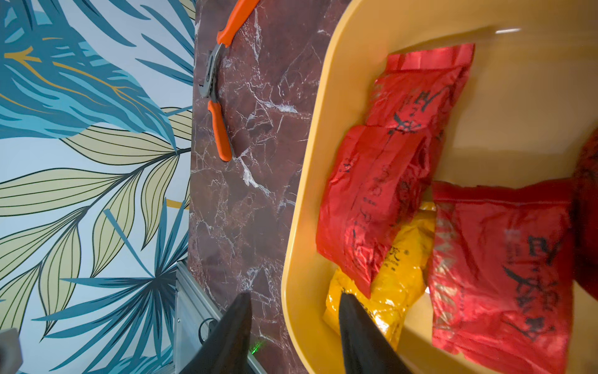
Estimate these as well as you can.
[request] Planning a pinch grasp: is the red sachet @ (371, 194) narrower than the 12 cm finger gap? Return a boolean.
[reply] true
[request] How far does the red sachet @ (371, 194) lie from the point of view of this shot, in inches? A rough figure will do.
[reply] 5 in
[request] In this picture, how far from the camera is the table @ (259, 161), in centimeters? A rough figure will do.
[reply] 29 cm
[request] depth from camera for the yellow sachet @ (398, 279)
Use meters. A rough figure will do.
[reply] 0.14 m
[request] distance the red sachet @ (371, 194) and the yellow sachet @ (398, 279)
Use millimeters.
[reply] 56 mm
